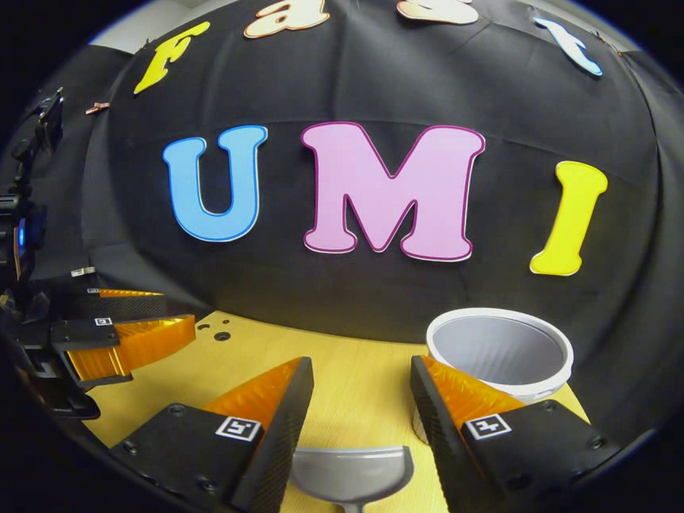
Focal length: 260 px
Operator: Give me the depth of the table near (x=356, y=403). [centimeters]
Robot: ~42.0 cm
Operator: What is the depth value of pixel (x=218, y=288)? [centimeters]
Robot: ~65.8 cm
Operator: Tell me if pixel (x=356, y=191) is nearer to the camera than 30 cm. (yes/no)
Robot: no
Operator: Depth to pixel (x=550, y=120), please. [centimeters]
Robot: ~29.8 cm
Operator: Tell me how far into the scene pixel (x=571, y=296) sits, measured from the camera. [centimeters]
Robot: ~48.0 cm
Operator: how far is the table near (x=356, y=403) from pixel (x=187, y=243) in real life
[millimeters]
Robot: ~602 mm
